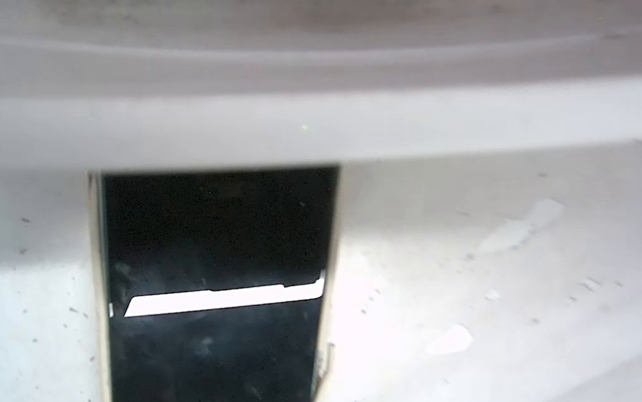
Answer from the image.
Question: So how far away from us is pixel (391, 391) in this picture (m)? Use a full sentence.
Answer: Pixel (391, 391) sits 0.17 metres from the camera.

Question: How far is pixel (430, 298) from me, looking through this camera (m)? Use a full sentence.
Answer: The z-distance from the camera to pixel (430, 298) is 0.16 metres.

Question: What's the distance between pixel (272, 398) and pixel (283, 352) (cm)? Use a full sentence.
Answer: Taking depth into account, pixel (272, 398) and pixel (283, 352) are 2 centimetres apart.

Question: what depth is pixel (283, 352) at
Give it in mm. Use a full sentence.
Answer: Measured from the camera, pixel (283, 352) is 141 millimetres away.

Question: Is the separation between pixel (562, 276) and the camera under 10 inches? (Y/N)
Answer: Y

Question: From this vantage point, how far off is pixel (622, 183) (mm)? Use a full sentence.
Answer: Pixel (622, 183) sits 170 millimetres from the camera.

